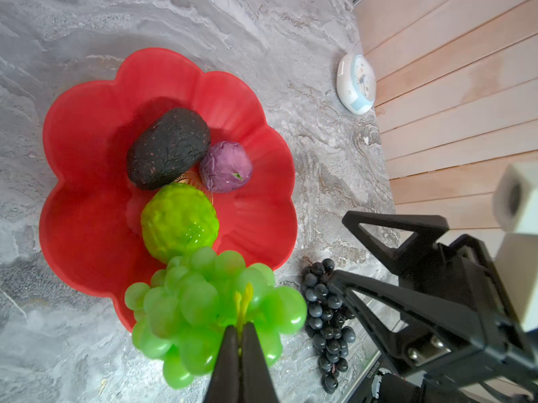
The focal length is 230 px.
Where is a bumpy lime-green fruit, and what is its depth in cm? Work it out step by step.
Position in the image: (179, 220)
Endpoints: (142, 232), (213, 206)
Apparent size = √((213 - 142)² + (232 - 206)²) = 76 px
Real size ≈ 6.3 cm
Depth = focal length · real size / apparent size = 230 · 6.3 / 76 = 19.1 cm
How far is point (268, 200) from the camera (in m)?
0.285
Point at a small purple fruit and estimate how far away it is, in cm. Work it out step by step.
Position in the image: (226, 165)
Endpoints: (201, 179), (247, 156)
Apparent size = √((247 - 201)² + (179 - 156)²) = 51 px
Real size ≈ 5.3 cm
Depth = focal length · real size / apparent size = 230 · 5.3 / 51 = 23.9 cm
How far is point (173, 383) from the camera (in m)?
0.121
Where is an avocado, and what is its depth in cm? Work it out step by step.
Position in the image: (172, 144)
Endpoints: (131, 181), (202, 118)
Apparent size = √((202 - 131)² + (181 - 118)²) = 95 px
Real size ≈ 8.2 cm
Depth = focal length · real size / apparent size = 230 · 8.2 / 95 = 19.9 cm
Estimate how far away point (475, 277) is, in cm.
15.5
